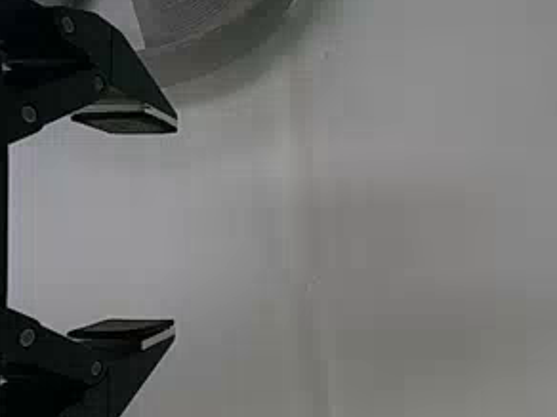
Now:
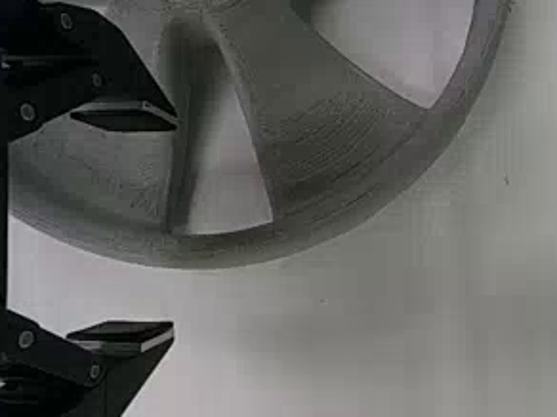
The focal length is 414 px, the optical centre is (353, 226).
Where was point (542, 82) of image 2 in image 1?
out of view
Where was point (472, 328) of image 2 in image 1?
[303, 157]
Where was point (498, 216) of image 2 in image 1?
[322, 79]
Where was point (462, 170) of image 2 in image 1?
[296, 45]
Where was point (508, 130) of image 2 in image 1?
[329, 19]
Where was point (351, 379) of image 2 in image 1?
[213, 194]
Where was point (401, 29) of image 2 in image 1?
out of view
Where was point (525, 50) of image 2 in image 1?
out of view
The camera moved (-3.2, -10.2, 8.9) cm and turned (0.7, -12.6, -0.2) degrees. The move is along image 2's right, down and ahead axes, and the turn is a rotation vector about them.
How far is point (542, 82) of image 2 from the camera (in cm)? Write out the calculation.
Same point in image 1: out of view, so can't triangulate
Estimated depth ≈ 22.3 cm
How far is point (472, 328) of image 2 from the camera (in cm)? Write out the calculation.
Same point in image 1: (303, 157)
Lens distortion: small
Without the rotation = (303, 157) rotated by (-0.7, 12.6, 0.2) degrees = (395, 162)
Disparity in y = 162 - 328 = -166 px
Pixels from centre = 162 - 226 = -64 px
Depth = (focal length × move down - pixels from centre × move ahead) / disparity = (414 × (-10.2) - (-64) × 8.9) / (-166) = (-4222.8 - (-569.6)) / (-166) = -3653.2 / (-166) = 22.0 cm
